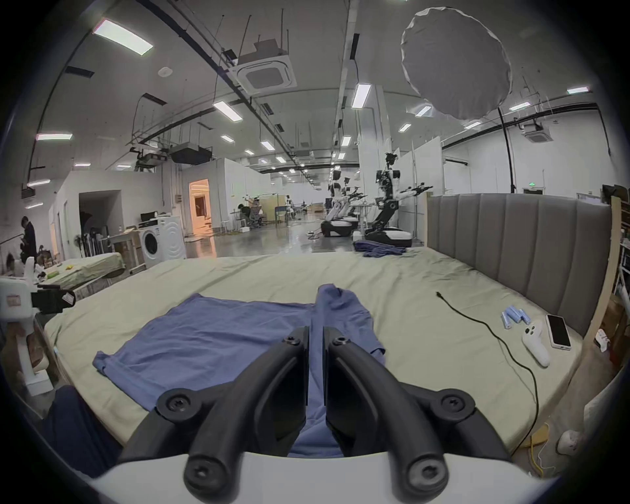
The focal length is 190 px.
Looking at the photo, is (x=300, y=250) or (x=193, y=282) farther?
(x=300, y=250)

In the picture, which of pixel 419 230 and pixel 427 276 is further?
pixel 419 230

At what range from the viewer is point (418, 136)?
6.978 m

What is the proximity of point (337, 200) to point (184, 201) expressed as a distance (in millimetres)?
6899

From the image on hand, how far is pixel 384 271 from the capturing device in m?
0.765

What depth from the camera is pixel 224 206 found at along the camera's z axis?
6.971m

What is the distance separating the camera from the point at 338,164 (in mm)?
7673

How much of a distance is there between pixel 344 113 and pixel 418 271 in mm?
7857

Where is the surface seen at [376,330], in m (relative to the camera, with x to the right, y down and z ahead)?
(0.145, 0.182, 0.398)

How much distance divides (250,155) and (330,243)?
6522mm

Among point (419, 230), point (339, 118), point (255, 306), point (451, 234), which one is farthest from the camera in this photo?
point (339, 118)

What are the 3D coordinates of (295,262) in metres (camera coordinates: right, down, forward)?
(-0.104, 0.055, 0.994)

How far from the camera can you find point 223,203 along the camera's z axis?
22.789 ft

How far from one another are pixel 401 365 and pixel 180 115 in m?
8.996

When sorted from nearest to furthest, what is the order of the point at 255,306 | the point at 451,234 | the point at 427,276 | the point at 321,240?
the point at 255,306 < the point at 427,276 < the point at 451,234 < the point at 321,240

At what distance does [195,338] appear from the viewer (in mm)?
367

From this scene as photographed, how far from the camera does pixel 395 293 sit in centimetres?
56.0

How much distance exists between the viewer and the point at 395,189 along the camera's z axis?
2388mm

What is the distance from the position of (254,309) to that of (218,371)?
0.814ft

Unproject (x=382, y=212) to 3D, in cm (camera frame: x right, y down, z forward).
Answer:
(101.3, -60.7, 265.7)

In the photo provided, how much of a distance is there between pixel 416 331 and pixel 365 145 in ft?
22.526

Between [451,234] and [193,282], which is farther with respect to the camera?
[451,234]

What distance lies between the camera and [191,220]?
6957mm
